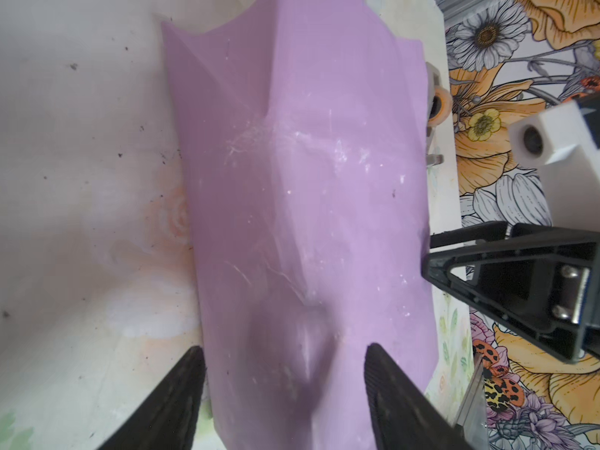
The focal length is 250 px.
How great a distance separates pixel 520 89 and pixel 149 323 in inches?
28.07

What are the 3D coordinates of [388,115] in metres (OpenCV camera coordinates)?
(0.044, -0.052, 0.129)

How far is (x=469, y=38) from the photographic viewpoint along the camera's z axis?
0.560 metres

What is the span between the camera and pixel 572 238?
14.1 cm

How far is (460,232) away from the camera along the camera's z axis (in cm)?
20.8

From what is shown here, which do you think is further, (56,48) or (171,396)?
(56,48)

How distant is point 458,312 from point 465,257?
42.2cm

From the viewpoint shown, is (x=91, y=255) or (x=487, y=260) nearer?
(x=91, y=255)

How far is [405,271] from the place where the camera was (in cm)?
14.8

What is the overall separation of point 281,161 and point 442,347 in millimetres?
466

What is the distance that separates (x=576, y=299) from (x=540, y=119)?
0.331 ft

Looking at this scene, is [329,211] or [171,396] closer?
[171,396]

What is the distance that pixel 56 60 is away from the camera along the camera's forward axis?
3.91 inches

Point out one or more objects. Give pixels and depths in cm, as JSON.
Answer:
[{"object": "paper", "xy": [305, 175], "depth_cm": 9.4}]

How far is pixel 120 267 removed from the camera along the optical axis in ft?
0.378

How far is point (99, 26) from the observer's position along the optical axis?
0.359ft

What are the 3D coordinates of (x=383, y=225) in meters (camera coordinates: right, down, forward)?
(0.041, 0.000, 0.131)

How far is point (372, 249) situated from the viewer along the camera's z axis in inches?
4.76
